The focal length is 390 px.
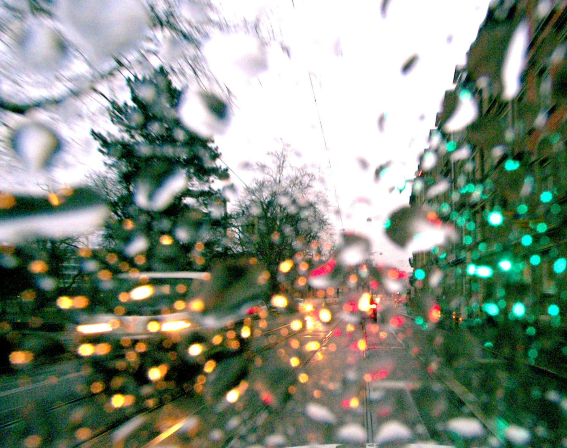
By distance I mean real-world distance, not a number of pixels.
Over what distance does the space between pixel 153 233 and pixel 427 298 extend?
84.2ft

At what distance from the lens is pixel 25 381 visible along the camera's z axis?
26.5ft

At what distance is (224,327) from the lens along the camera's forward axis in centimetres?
958

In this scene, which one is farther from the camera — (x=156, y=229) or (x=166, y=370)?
(x=156, y=229)

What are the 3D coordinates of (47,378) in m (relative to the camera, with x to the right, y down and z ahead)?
(-4.45, 3.00, 8.21)

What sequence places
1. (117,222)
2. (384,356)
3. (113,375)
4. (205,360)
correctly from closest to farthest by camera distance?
(113,375)
(205,360)
(384,356)
(117,222)

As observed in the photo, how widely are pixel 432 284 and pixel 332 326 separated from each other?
1971 centimetres

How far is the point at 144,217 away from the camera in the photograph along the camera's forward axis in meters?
38.3

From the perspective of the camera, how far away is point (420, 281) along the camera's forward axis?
41.4 m

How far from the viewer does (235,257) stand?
31356 millimetres

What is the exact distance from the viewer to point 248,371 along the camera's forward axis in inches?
322

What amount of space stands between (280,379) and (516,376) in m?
4.55

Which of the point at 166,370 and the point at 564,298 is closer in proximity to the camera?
the point at 166,370

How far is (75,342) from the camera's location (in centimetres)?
770

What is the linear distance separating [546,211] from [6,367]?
47.2 ft

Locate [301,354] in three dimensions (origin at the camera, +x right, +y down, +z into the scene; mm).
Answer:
(496, 3439, 10230)

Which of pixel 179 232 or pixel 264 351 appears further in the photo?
pixel 179 232

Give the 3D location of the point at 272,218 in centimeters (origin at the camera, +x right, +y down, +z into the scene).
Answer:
(-68, -31, 3451)

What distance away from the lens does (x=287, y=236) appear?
3783 centimetres

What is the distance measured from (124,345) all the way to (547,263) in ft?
36.9

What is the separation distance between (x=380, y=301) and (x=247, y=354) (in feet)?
45.6

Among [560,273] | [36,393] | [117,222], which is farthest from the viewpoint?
[117,222]

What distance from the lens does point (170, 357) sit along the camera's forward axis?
784 cm
